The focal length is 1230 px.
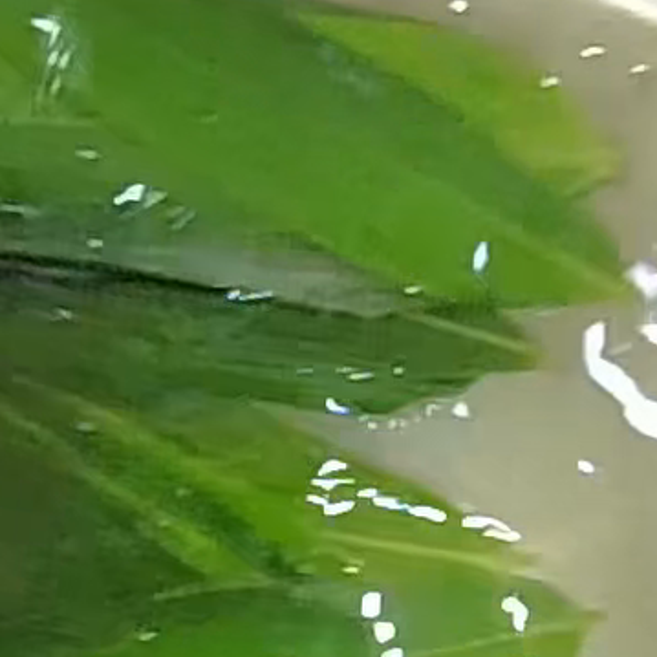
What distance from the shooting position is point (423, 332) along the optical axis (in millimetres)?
445

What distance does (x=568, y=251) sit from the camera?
45.2cm

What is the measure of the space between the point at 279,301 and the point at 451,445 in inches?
3.14

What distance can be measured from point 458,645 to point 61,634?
5.31 inches

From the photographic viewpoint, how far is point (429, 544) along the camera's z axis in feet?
1.389

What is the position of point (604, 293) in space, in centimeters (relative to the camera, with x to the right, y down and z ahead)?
(9.9, -1.2, 44.9)

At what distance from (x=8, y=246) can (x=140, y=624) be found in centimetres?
13.9

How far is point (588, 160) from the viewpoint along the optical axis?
45.6cm

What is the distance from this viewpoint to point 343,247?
0.446 meters

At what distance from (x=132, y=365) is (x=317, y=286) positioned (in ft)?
0.235

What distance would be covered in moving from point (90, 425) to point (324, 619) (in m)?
0.103

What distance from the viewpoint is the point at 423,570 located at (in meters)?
0.421

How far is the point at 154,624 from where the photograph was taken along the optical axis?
1.333ft

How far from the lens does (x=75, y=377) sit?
420 millimetres

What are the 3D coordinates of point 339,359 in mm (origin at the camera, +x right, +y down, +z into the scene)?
(4, 11, 438)

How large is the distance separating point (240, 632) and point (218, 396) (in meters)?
0.081

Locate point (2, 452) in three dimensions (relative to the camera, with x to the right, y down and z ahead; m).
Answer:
(-0.111, 0.042, 0.413)

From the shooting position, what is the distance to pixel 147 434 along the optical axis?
418 millimetres
